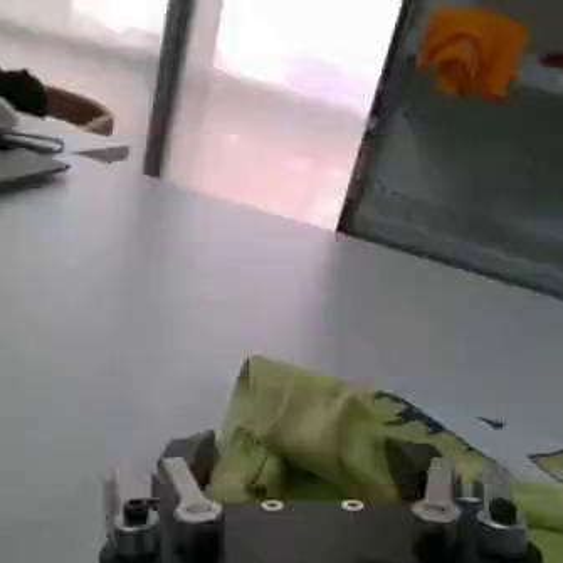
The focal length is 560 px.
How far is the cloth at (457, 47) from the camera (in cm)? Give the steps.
Physical span ≈ 18.3 cm
Edge pixels: (423, 37), (516, 66)
Span in the image = √((516 − 423)² + (66 − 37)²) = 97 px
Distance from the camera = focal length × physical span ÷ span in the image = 560 × 18.3 ÷ 97 = 105.6 cm
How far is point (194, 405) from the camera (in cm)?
25.5
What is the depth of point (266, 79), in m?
1.707
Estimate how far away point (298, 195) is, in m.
1.785
